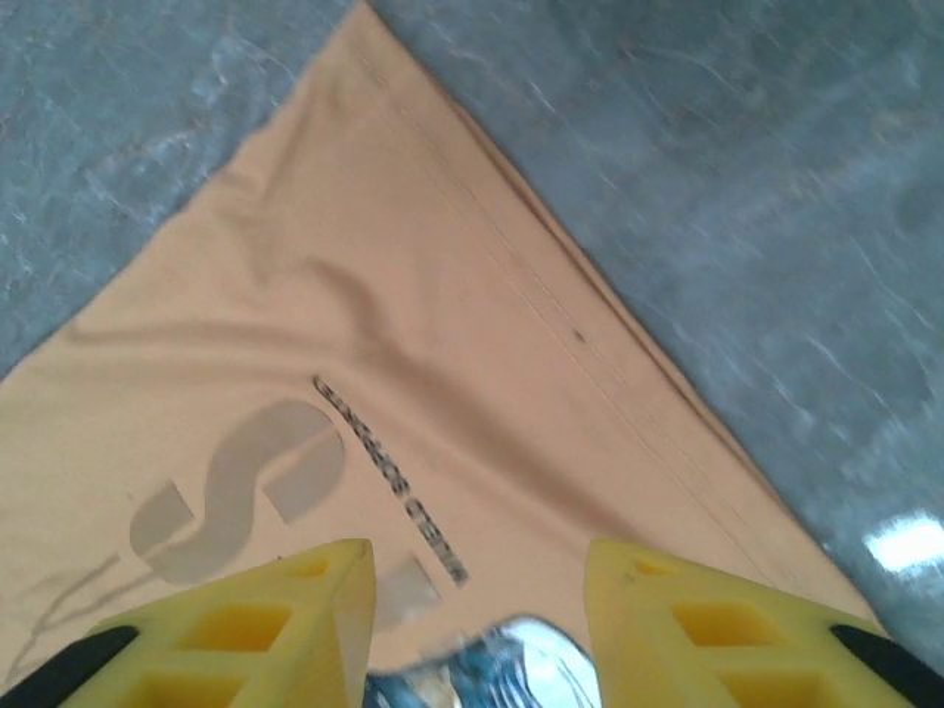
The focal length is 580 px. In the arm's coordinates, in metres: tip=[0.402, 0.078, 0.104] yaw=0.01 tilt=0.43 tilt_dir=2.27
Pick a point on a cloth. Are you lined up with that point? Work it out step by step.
Cloth: at (365, 342)
Spot straight below the gripper: (558, 430)
Error right in the image ≈ -0.062 m
Error up in the image ≈ 0.026 m
Image right, in the arm's axes = (cos(yaw), sin(yaw)) = (cos(0.01), sin(0.01)) = (1.000, 0.010)
Image up, in the arm's axes = (-sin(yaw), cos(yaw)) = (-0.010, 1.000)
Move = error right * image right + error up * image up = -0.062 * (1.000, 0.010) + 0.026 * (-0.010, 1.000) = (-0.062, 0.025) m
New position = tip + move = (0.402, 0.078) + (-0.062, 0.025) = (0.340, 0.103) m
Distance to move = sqrt((-0.062)^2 + 0.025^2) = 0.067 m
Lined up (within 0.02 m)? 0.067 >= 0.02, so no
